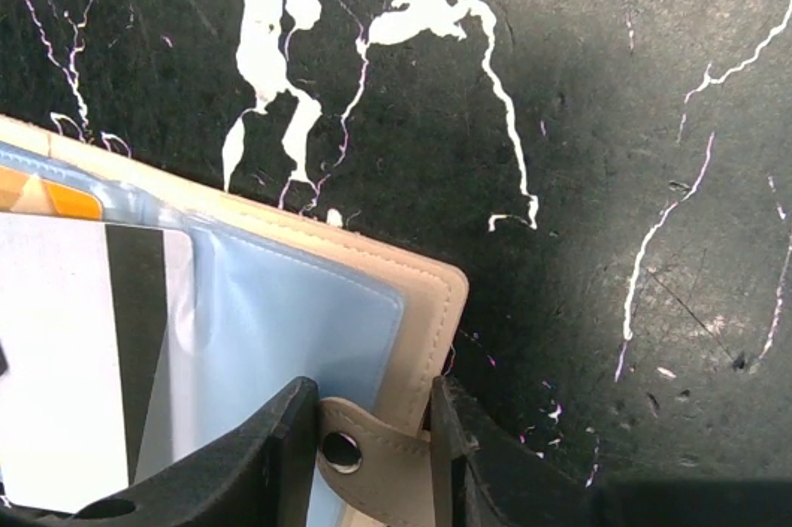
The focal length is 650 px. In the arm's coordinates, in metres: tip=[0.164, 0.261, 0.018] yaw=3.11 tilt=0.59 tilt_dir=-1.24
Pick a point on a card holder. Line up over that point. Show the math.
Card holder: pixel (428, 285)
Going straight down, the gripper lands at: (371, 391)
Offset right in the image ≈ 0.013 m
Offset up in the image ≈ 0.025 m
Image right, in the arm's axes = (cos(yaw), sin(yaw)) = (cos(3.11), sin(3.11)) = (-1.000, 0.032)
Image up, in the arm's axes = (-sin(yaw), cos(yaw)) = (-0.032, -1.000)
Move = offset right × image right + offset up × image up = 0.013 × (-1.000, 0.032) + 0.025 × (-0.032, -1.000) = (-0.014, -0.025) m
New position = tip + move = (0.164, 0.261) + (-0.014, -0.025) = (0.150, 0.236) m
Length of the move = √((-0.014)² + (-0.025)²) = 0.029 m
Lined up already (within 0.02 m)? 0.029 ≥ 0.02, so no
